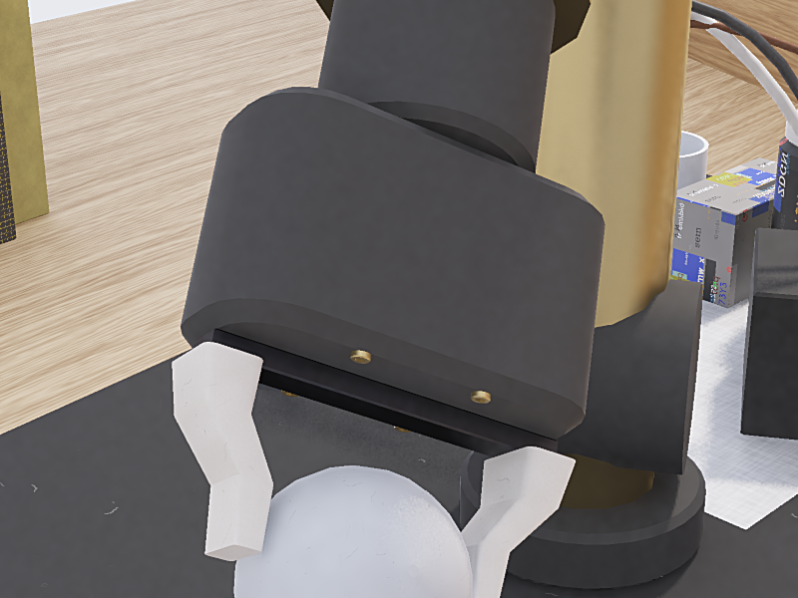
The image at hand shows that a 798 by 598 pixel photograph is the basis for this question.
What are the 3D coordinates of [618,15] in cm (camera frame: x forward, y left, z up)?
(74.8, -10.6, 13.7)

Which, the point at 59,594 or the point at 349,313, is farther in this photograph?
the point at 59,594

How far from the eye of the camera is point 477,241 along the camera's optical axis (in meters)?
0.384

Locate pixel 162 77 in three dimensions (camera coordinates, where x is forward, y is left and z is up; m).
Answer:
(5.335, 0.818, 0.767)

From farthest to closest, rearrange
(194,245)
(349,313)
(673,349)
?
1. (194,245)
2. (673,349)
3. (349,313)

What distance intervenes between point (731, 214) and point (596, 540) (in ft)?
1.315

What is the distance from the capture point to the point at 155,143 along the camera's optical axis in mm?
4652

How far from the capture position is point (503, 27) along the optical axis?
0.400 metres

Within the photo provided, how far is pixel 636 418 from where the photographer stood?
2.574ft

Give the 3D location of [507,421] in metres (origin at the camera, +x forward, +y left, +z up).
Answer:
(0.396, -0.028, -0.031)

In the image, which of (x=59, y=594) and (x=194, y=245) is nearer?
(x=59, y=594)

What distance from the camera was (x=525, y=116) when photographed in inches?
15.76

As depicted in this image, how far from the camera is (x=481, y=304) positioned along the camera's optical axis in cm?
38.0

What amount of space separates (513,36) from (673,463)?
17.45 inches

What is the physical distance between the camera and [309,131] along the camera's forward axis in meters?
0.371

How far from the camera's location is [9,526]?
0.881 metres

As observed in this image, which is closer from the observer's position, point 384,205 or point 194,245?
point 384,205

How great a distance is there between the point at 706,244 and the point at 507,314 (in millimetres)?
798

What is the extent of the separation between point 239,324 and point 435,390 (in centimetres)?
5.4

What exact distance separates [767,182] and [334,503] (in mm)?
899

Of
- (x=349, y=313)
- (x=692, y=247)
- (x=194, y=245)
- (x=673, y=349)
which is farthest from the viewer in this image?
(x=194, y=245)

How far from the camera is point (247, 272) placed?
358mm

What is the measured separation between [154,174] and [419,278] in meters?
4.082
